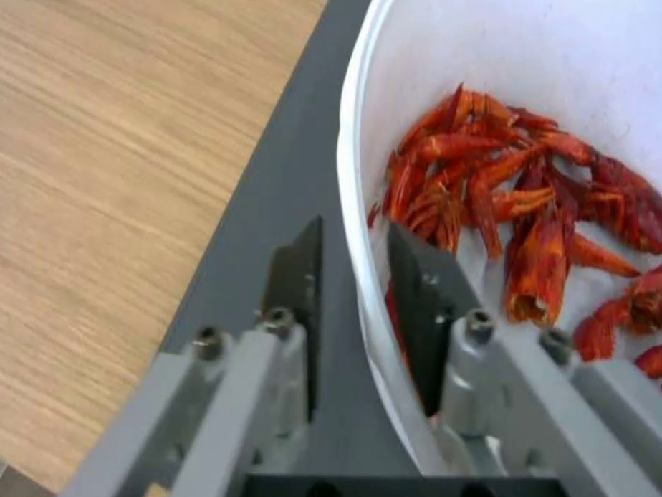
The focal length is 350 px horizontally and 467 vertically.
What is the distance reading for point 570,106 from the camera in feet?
0.678

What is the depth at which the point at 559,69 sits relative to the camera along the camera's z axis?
0.200 m

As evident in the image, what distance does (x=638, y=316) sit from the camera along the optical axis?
0.602 feet

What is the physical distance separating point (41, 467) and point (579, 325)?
269 mm

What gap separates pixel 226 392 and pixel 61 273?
6.48 inches

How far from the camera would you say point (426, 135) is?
0.205 meters

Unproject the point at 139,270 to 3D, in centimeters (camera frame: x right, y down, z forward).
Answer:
(-10.2, 0.9, 18.3)

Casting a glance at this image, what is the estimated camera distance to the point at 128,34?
0.230m

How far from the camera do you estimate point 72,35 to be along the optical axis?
0.735 ft

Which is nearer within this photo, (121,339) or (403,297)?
(403,297)

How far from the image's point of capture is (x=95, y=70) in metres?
0.218

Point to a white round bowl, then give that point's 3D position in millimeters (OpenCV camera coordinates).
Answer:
[499, 55], at (95, -82, 199)

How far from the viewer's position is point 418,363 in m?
0.102

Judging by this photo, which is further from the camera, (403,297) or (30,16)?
(30,16)

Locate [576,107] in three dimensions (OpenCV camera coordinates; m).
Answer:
(0.143, -0.062, 0.206)

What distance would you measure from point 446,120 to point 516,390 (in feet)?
0.531

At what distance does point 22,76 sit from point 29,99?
0.048ft

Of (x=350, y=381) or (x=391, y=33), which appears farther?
(x=350, y=381)
